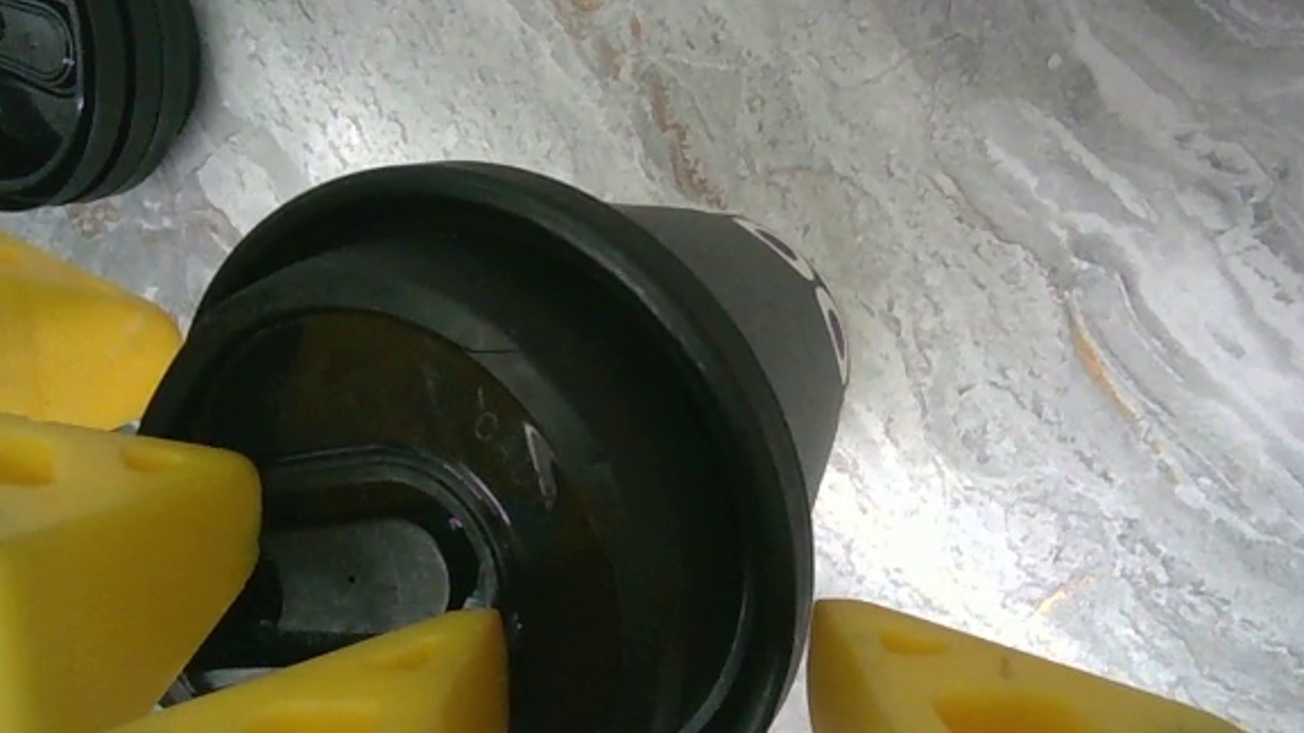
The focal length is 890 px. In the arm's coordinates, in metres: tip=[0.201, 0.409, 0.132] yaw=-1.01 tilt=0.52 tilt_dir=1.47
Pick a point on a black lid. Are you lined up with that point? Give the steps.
Black lid: at (14, 75)
Spot straight below the gripper: (658, 647)
Gap right in the image ≈ -0.234 m
Gap up in the image ≈ 0.084 m
Image right, in the arm's axes = (cos(yaw), sin(yaw)) = (cos(-1.01), sin(-1.01)) = (0.532, -0.847)
Image up, in the arm's axes = (-sin(yaw), cos(yaw)) = (0.847, 0.532)
Move = gap right × image right + gap up × image up = -0.234 × (0.532, -0.847) + 0.084 × (0.847, 0.532) = (-0.053, 0.243) m
New position = tip + move = (0.201, 0.409) + (-0.053, 0.243) = (0.148, 0.652) m
Length of the move = √((-0.053)² + 0.243²) = 0.249 m
Lined up (within 0.02 m)? 0.249 ≥ 0.02, so no
